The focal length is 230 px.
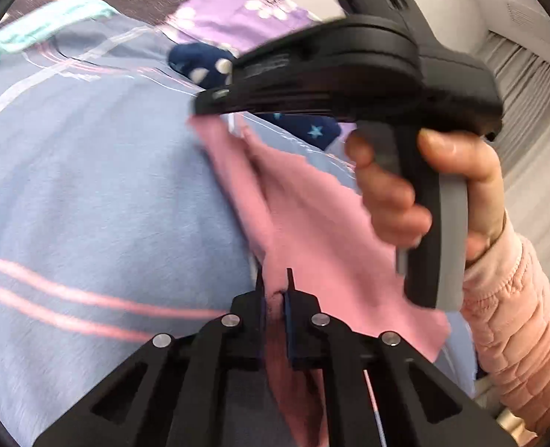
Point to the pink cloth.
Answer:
[309, 214]

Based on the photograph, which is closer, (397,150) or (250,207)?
(397,150)

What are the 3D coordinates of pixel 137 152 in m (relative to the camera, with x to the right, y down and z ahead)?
(-0.104, -0.053, 0.143)

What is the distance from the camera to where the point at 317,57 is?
63 mm

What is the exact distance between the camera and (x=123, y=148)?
0.136 m

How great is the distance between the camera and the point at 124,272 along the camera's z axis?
0.301ft

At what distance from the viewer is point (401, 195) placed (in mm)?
91

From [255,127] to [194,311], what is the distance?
10.29 inches

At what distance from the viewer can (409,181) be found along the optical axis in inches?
3.67

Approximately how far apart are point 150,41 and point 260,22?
0.626 meters

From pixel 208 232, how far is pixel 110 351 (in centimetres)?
9.2

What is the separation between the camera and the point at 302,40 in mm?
62

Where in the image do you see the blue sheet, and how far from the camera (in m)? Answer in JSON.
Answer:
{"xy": [93, 184], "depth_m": 0.106}

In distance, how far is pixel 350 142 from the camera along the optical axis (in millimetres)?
104

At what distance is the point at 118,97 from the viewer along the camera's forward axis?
16.8 centimetres

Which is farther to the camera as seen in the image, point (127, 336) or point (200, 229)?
point (200, 229)

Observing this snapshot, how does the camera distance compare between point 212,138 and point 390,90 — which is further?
point 212,138

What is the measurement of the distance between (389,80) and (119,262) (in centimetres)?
14.0

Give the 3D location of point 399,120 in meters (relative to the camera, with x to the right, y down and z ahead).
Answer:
(0.058, -0.048, 0.086)
